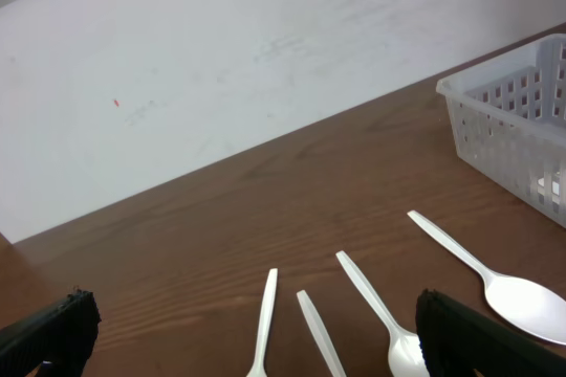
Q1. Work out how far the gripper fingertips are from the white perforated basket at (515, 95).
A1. roughly 0.398 metres

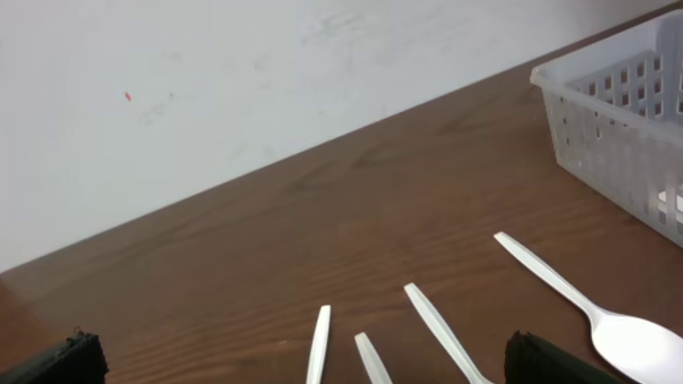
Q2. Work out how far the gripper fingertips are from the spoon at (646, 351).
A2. roughly 0.223 metres

